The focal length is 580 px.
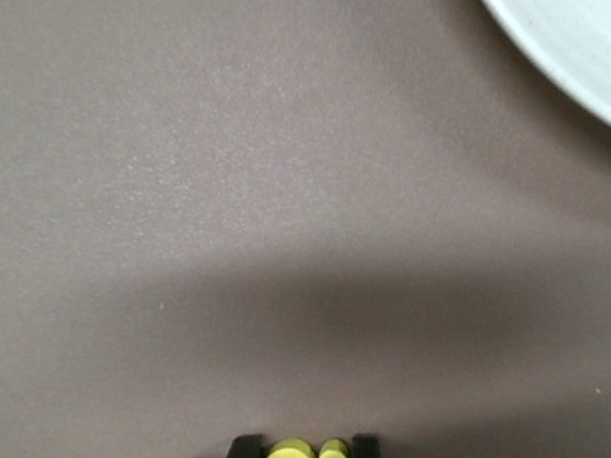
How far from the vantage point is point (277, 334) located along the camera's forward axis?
0.155 m

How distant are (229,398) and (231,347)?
0.045ft

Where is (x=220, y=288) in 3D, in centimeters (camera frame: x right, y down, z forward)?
(-2.2, 1.6, 15.5)

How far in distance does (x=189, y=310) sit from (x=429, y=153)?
76 mm

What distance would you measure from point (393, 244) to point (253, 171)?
0.137 ft

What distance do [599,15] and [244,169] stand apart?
0.101 meters

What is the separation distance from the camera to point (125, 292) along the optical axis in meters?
0.156

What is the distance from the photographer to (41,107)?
0.514ft

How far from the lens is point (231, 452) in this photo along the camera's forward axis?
0.149m

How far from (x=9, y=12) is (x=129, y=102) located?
38mm

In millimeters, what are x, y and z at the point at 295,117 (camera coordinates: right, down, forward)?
(-2, -29, 155)

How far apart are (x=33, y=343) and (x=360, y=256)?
9.0 cm

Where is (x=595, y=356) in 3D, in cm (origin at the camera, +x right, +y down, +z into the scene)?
(8.0, 3.5, 15.3)

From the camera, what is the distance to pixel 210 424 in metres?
0.155

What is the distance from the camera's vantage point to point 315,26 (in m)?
0.155

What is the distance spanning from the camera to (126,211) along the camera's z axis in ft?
0.512

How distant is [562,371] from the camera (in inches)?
6.05

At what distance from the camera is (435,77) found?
155 mm
